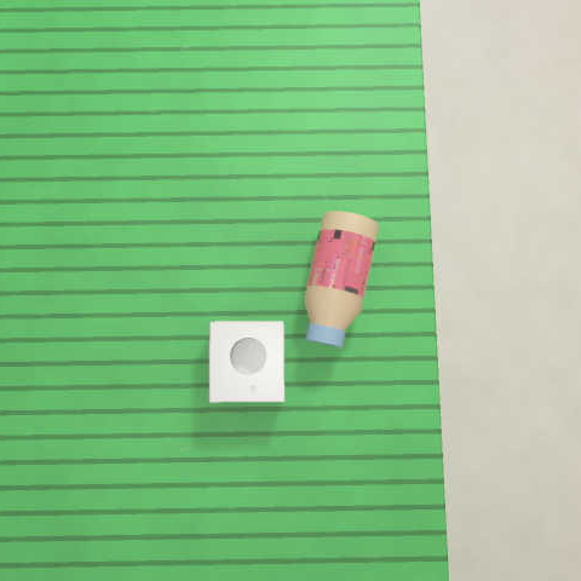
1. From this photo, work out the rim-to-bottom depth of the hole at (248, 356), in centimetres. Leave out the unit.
2.3
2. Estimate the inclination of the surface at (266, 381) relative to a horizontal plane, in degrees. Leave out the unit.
0
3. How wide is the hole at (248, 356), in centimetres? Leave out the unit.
2.9
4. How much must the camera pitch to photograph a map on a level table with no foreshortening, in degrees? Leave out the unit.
7
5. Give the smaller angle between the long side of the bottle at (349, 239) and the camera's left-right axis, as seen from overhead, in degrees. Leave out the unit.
77
